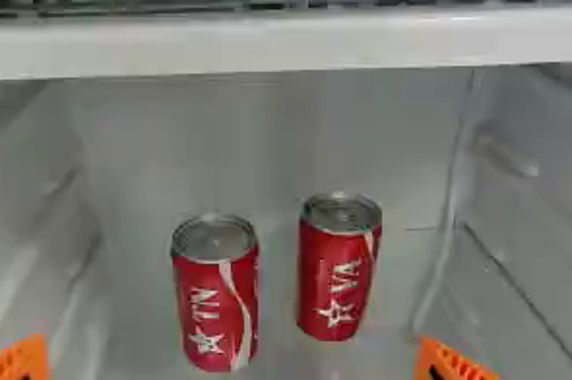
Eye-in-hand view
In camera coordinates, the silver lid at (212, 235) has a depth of 30.3 cm.
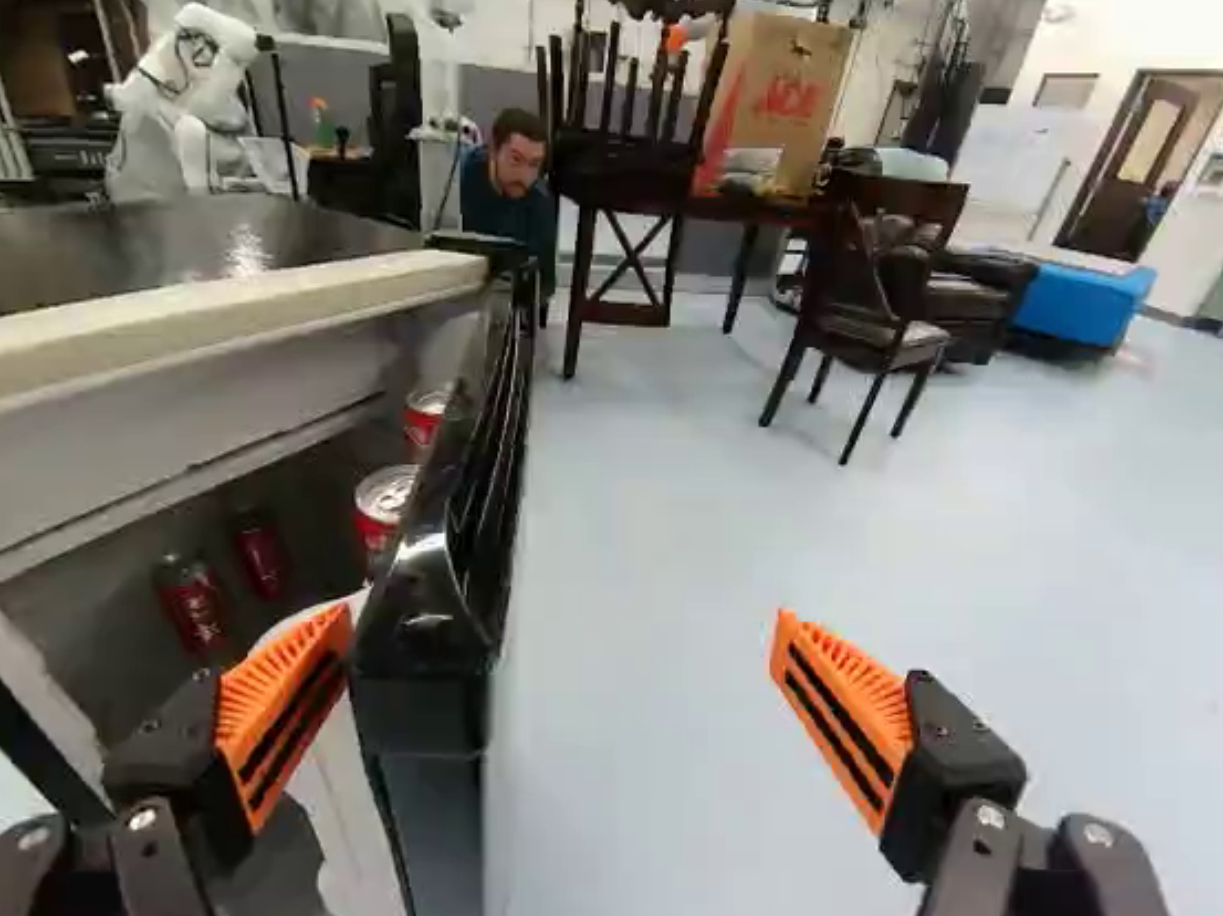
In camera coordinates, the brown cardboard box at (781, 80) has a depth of 215.4 cm.
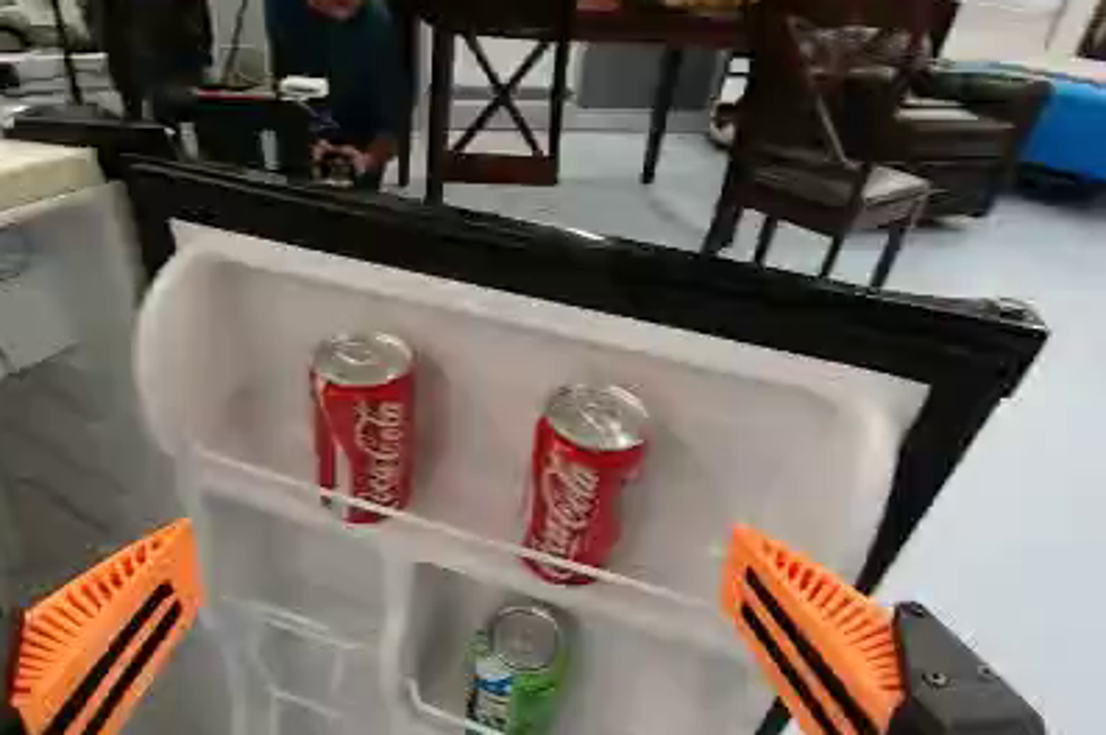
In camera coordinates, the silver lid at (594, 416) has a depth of 32.1 cm.
